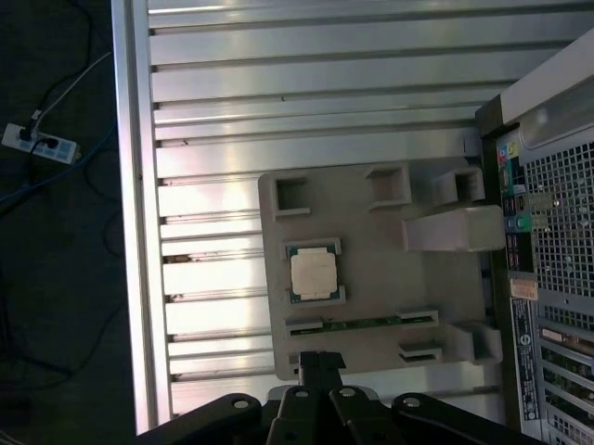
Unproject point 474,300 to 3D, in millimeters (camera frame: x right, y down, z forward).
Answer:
(180, 73, 367)

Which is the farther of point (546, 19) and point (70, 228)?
point (70, 228)

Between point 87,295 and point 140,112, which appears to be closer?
point 140,112

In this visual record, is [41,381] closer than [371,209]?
No

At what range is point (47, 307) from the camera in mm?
1130

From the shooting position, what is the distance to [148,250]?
0.368 meters

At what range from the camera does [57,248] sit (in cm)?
113.5

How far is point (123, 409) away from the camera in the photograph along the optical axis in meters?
1.128

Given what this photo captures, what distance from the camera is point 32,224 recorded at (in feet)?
3.718

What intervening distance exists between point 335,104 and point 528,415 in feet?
1.192

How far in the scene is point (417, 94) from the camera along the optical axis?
1.251 feet

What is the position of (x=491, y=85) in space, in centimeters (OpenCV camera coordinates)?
(20.6, -15.0, 38.4)

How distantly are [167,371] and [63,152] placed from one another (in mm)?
1050

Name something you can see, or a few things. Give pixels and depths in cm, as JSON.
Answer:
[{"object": "cpu", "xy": [315, 274], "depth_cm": 35.0}, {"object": "grey fixture", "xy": [380, 279], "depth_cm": 36.5}]

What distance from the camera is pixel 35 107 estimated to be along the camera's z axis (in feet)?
3.808

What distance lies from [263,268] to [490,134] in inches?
10.12

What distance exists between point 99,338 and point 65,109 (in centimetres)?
73.4

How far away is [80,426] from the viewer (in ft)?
3.700
